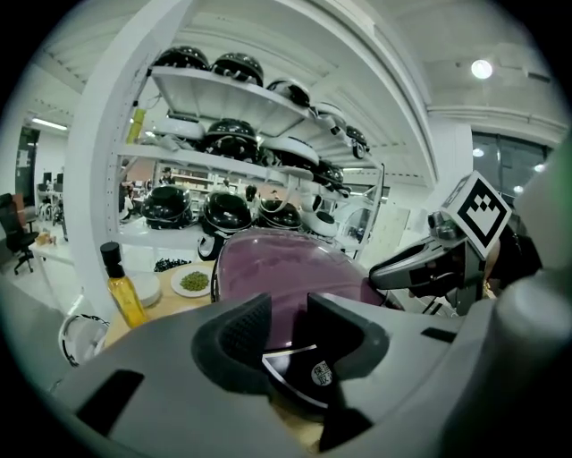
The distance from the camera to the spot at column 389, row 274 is 5.5 in.
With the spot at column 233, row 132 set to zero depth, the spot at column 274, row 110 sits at 6.0 in.
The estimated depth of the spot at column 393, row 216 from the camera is 128.9 in.
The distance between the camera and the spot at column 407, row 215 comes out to 116.7 in.
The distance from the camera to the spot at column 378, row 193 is 47.9 in.
